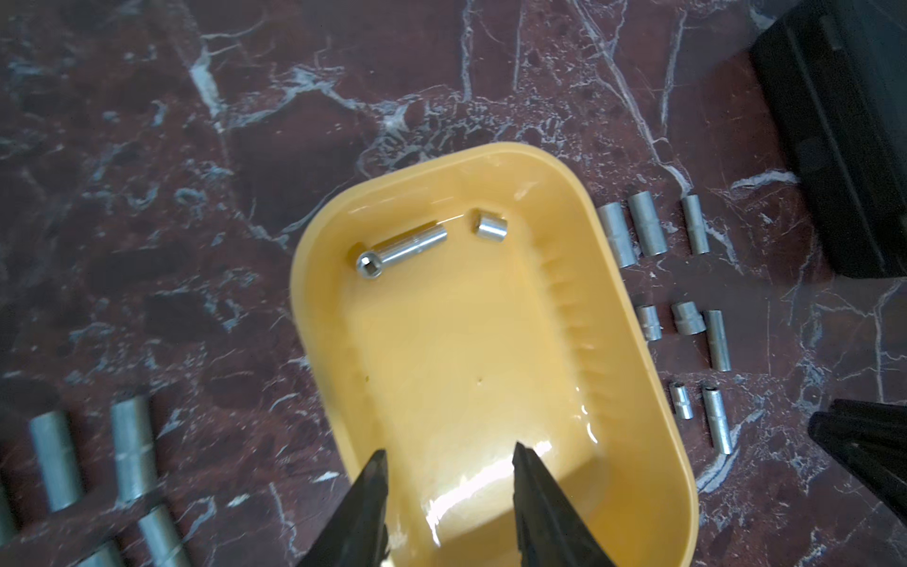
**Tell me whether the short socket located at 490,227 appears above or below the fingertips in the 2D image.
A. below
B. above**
B. above

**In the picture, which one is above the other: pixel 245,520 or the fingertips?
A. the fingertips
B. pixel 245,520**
A. the fingertips

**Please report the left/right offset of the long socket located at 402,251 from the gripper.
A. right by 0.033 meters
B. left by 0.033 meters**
B. left by 0.033 meters

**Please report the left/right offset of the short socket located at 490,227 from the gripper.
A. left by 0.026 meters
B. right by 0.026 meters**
B. right by 0.026 meters

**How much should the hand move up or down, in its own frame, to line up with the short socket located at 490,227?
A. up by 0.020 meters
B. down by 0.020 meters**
A. up by 0.020 meters

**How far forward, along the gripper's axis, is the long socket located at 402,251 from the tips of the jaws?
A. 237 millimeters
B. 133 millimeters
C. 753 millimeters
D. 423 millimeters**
B. 133 millimeters

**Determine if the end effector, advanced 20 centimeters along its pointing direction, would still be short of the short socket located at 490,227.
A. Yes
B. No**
B. No

